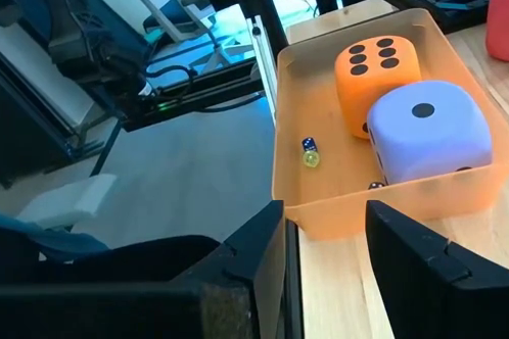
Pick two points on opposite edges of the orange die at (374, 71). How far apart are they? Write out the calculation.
True span: about 9.5 cm
Edges: (341, 109), (405, 38)
Span in pixels = sqrt((405 - 341)^2 + (109 - 38)^2) = 96 px
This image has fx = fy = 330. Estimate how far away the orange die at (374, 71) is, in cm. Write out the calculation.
Depth = focal length * true span / span in pixels = 330 * 9.5 / 96 = 32.7 cm
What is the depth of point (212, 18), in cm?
193.8
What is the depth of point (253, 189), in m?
1.515
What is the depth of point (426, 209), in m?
0.266
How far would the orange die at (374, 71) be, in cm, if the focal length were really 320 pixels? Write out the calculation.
Depth = focal length * true span / span in pixels = 320 * 9.5 / 96 = 31.7 cm
